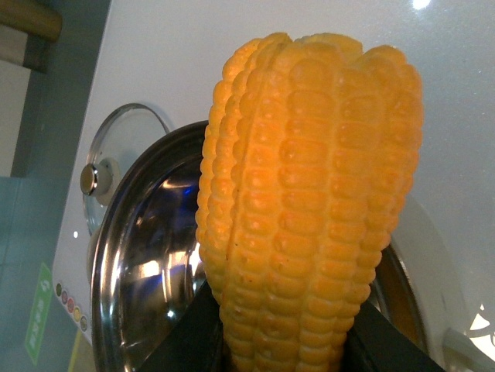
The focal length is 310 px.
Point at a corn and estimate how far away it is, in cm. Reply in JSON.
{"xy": [309, 194], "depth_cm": 6.1}
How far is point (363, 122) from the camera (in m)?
0.060
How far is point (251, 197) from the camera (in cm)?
6.4
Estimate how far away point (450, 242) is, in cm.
22.4
